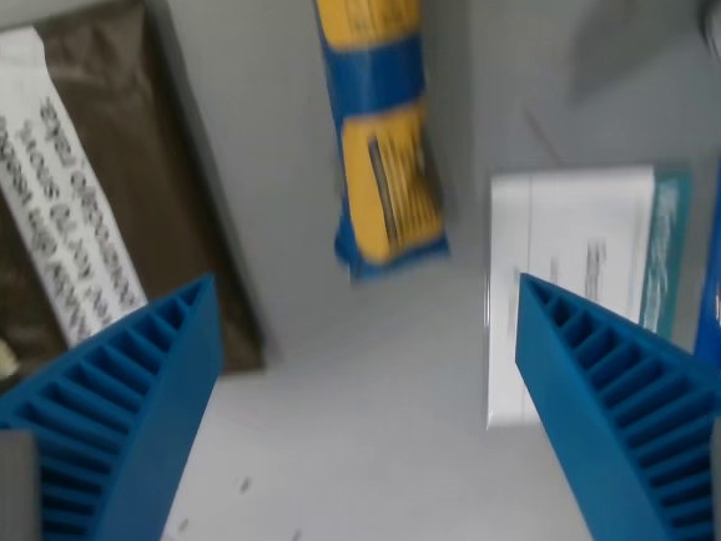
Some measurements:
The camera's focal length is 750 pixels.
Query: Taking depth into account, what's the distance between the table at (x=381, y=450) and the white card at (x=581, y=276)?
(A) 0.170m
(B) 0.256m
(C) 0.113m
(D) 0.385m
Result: (C)
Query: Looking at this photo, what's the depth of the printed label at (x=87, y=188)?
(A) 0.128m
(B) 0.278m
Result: (B)
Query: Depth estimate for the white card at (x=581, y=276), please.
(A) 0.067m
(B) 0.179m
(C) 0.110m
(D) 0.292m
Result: (D)
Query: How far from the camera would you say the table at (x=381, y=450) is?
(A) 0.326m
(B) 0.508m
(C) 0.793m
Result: (A)
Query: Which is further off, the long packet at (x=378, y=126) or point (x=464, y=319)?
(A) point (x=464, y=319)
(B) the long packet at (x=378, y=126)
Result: (A)
